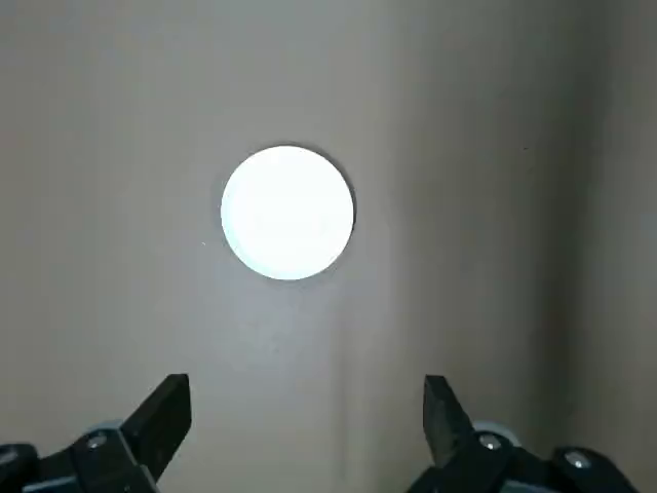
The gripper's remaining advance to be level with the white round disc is 0.419 m.
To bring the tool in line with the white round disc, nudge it left.
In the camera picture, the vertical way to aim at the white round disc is up.
